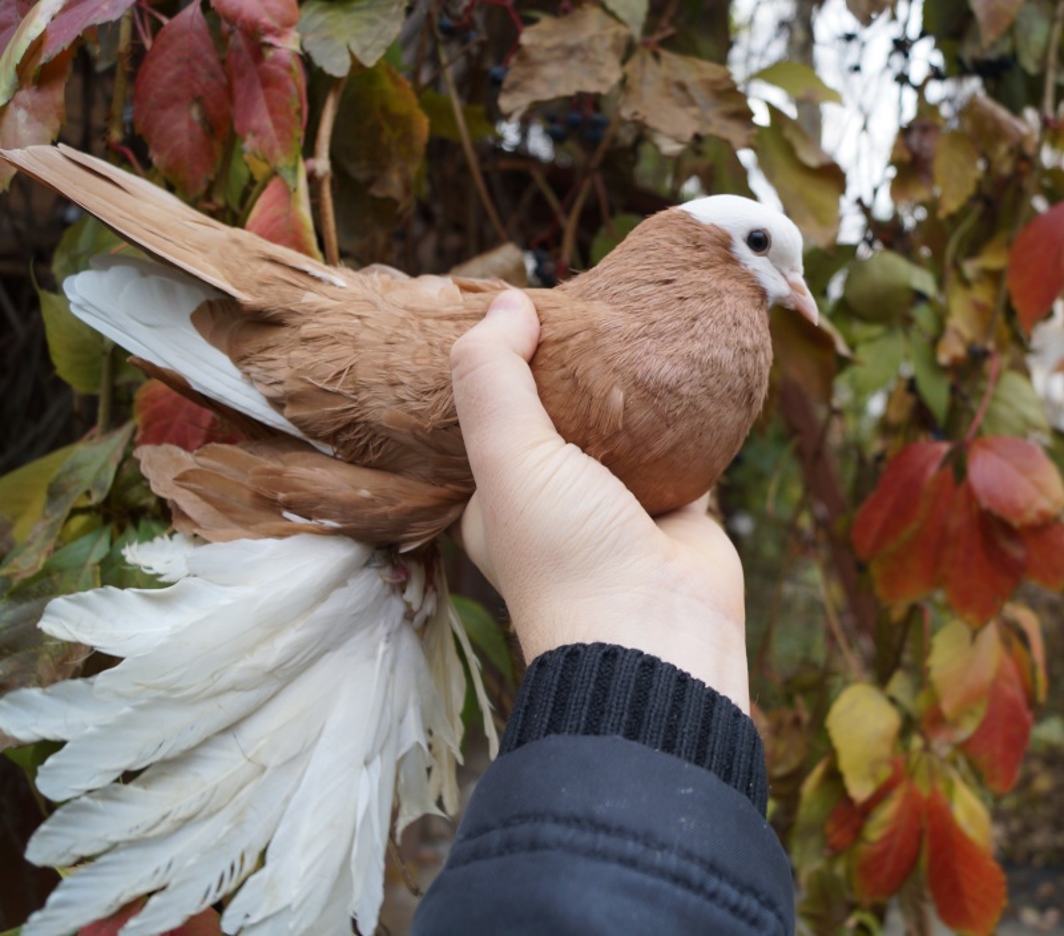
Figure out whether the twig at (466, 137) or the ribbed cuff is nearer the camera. the ribbed cuff
